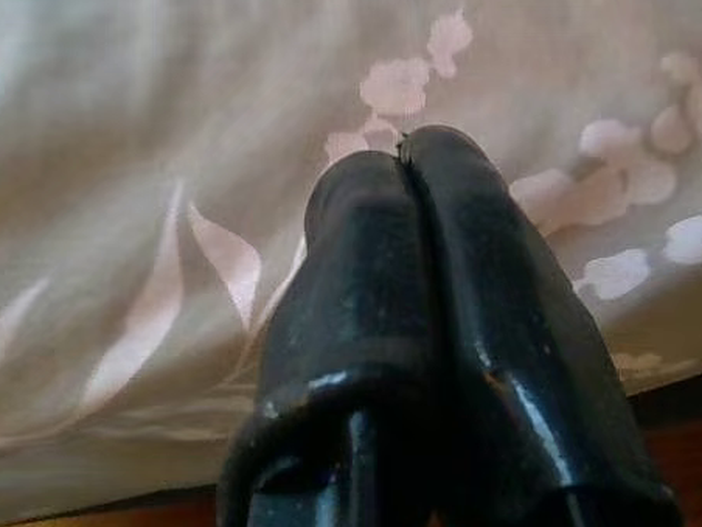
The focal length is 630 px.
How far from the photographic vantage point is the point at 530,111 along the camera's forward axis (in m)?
0.140

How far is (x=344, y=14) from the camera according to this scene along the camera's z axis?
149 mm

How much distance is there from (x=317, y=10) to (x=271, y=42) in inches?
0.55

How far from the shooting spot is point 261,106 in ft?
0.490

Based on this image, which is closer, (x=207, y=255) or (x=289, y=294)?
(x=289, y=294)

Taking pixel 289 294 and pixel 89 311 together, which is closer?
pixel 289 294

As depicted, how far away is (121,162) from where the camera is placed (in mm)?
151

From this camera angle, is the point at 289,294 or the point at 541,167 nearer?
the point at 289,294

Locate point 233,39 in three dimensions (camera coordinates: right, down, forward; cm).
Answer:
(-2.8, -5.4, 15.0)

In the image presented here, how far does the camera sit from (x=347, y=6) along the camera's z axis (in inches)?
5.86

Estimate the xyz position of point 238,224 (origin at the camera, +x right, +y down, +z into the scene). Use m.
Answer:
(-0.026, -0.009, 0.151)

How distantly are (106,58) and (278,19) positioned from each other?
0.042 meters

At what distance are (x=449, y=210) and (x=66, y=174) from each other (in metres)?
0.115

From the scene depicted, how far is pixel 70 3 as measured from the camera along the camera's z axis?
0.154 m

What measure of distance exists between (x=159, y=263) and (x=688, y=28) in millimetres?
135

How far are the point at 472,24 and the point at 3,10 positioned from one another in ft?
0.378

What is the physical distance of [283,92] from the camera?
149 mm

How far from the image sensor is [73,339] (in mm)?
154

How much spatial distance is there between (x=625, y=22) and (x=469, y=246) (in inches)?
4.10

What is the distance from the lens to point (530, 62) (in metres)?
0.141

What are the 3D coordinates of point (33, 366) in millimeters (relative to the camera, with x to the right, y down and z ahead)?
(-74, 24, 154)
